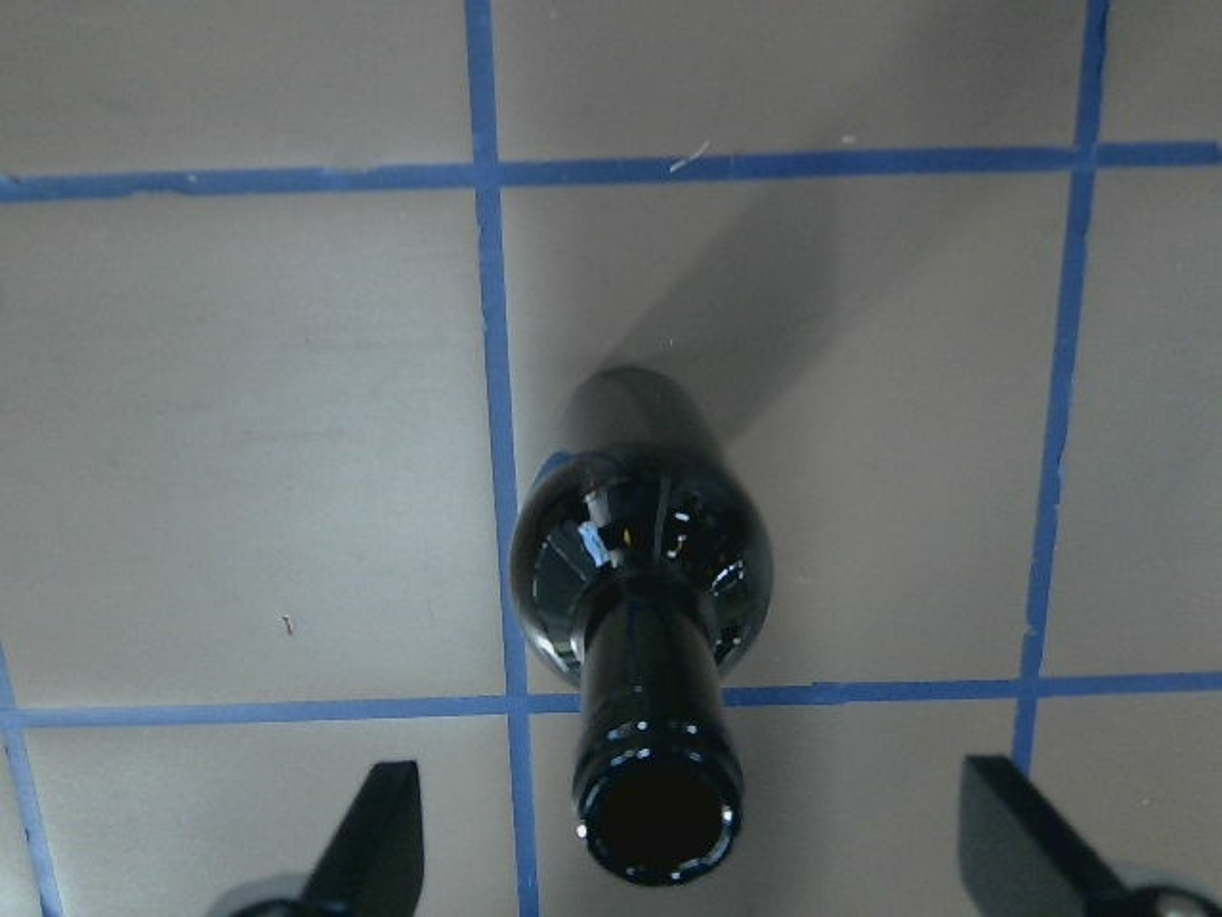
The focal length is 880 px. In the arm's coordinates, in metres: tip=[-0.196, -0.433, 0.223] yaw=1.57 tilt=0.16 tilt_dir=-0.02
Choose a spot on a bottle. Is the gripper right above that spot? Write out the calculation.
Bottle: pixel (638, 554)
Where the gripper would land: (684, 779)
Gap right in the image ~ -0.007 m
Gap up in the image ~ 0.018 m
Image right, in the arm's axes = (cos(yaw), sin(yaw)) = (cos(1.57), sin(1.57)) = (0.001, 1.000)
Image up, in the arm's axes = (-sin(yaw), cos(yaw)) = (-1.000, 0.001)
Move = gap right * image right + gap up * image up = -0.007 * (0.001, 1.000) + 0.018 * (-1.000, 0.001) = (-0.018, -0.007) m
Target = tip + move = (-0.196, -0.433) + (-0.018, -0.007) = (-0.214, -0.440) m
Length of the move = sqrt((-0.018)**2 + (-0.007)**2) = 0.019 m
Lined up (within 0.02 m)? 0.019 < 0.02, so yes
